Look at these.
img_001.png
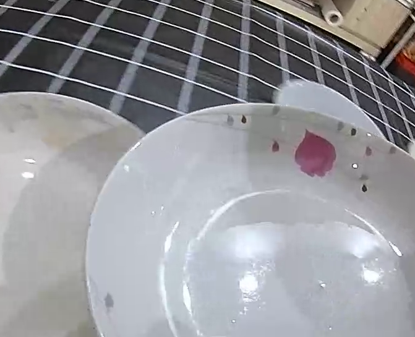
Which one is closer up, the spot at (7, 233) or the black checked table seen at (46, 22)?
the spot at (7, 233)
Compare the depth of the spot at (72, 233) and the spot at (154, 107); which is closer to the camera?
the spot at (72, 233)
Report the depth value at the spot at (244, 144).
158 mm
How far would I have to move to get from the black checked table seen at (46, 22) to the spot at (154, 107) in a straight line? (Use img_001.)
144 mm
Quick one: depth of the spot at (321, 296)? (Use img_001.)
140 mm
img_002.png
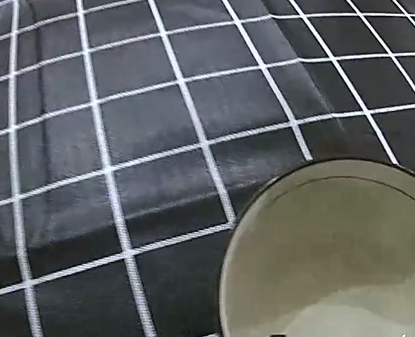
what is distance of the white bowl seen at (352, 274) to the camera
143 mm
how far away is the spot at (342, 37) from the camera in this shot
247 mm
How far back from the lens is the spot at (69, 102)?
207 mm
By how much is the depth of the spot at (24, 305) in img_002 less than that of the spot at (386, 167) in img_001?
23 mm
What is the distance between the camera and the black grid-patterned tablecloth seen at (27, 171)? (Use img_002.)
185 mm
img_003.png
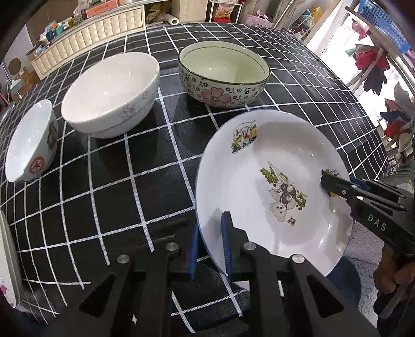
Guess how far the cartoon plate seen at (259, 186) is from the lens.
140 mm
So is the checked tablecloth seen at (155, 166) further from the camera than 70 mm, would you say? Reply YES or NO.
YES
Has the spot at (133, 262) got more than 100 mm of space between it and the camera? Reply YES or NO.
NO
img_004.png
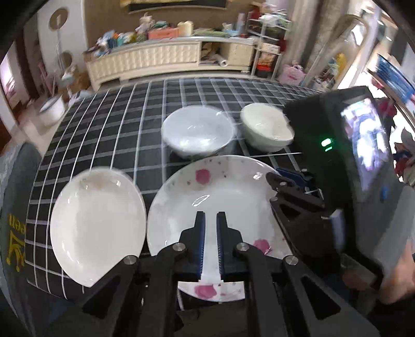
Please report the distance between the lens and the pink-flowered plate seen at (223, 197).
214 mm
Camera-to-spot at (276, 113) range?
281 mm
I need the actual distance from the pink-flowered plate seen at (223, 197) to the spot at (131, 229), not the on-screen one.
131 mm
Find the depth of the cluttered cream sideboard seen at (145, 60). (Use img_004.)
1088 mm
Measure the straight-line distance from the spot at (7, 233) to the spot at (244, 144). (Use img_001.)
118 mm
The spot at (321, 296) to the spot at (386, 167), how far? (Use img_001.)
76 mm
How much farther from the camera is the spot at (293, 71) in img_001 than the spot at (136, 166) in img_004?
168 mm
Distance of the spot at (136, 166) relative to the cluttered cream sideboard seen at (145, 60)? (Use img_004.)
1417 mm
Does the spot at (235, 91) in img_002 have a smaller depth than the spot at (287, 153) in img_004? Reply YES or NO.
YES
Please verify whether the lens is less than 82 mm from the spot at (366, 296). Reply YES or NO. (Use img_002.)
NO
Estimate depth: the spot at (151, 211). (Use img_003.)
129 mm
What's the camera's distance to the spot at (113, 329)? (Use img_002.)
148 mm
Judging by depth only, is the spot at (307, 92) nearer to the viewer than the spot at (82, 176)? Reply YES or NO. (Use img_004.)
NO
